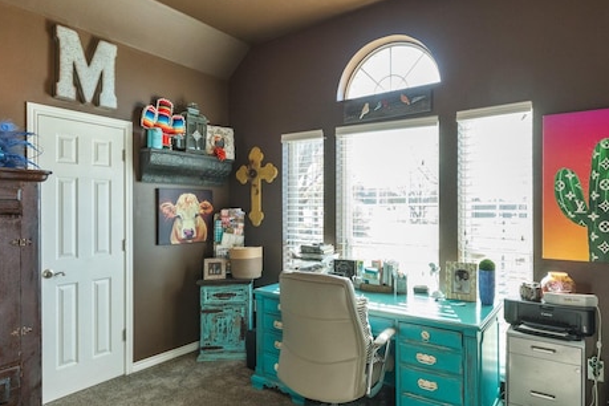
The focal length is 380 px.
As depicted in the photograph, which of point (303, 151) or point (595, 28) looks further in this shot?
point (303, 151)

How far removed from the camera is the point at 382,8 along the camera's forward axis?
313 cm

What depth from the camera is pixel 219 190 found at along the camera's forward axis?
4.10 m

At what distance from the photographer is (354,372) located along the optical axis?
6.64 ft

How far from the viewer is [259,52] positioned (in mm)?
3972

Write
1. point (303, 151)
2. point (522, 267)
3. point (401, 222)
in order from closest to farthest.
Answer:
point (522, 267) → point (401, 222) → point (303, 151)

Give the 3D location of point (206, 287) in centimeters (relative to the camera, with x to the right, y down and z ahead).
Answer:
(-89, 77, 358)

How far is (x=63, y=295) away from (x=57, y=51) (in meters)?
1.83

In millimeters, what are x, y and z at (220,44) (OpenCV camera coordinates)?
(-817, -1570, 3843)

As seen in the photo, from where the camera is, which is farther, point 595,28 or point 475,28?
point 475,28

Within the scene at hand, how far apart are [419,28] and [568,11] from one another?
98cm

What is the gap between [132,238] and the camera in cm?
341

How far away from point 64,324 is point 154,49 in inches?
95.1

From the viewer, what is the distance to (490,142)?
2674mm

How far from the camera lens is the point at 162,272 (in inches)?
143

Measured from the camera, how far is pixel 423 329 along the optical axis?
88.2 inches

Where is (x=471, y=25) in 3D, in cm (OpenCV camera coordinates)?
(120, -127, 271)

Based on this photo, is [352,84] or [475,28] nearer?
[475,28]

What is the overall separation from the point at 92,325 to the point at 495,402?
9.97ft

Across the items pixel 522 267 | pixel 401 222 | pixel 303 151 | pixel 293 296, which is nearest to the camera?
pixel 293 296

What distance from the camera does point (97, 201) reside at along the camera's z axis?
3.20 meters

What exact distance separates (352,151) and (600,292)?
2.03m

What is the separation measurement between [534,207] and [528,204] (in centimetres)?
4
